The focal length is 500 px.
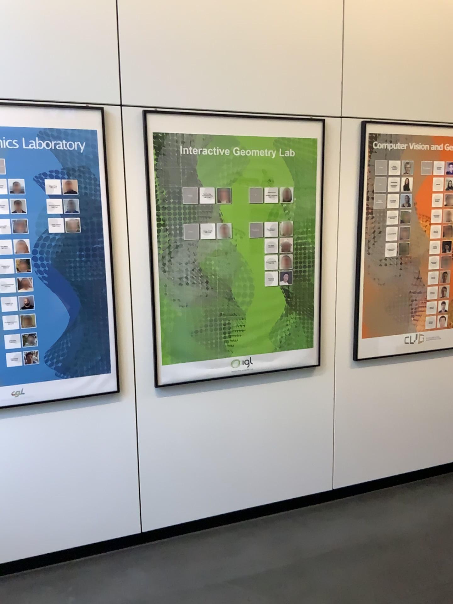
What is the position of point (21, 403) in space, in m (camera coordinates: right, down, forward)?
(-0.92, 0.49, 2.26)

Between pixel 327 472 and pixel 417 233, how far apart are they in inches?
57.5

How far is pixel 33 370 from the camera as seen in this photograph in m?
2.24

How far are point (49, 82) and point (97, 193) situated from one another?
1.60 ft

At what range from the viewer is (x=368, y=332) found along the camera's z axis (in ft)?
9.32

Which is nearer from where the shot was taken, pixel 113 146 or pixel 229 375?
pixel 113 146

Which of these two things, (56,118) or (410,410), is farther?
(410,410)

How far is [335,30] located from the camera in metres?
2.52

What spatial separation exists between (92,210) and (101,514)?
1.49m

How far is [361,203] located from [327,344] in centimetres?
79

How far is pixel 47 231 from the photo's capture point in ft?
7.13

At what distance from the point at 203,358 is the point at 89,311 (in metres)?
0.61

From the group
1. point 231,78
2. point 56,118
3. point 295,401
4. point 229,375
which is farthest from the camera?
point 295,401

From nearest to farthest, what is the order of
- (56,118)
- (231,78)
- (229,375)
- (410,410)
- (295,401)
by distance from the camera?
(56,118) → (231,78) → (229,375) → (295,401) → (410,410)

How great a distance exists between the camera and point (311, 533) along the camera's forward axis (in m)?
2.64

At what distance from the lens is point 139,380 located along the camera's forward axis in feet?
8.01

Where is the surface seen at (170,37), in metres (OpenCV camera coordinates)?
(-0.25, -1.16, 2.26)

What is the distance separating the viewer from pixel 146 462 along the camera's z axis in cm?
253

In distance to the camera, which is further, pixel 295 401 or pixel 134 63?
pixel 295 401

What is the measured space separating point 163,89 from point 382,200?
1.29 metres

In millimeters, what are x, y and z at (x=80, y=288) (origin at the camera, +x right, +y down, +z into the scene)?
(-655, -34, 2268)

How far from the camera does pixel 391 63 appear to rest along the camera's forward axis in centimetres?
266

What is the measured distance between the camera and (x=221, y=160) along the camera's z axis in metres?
2.40
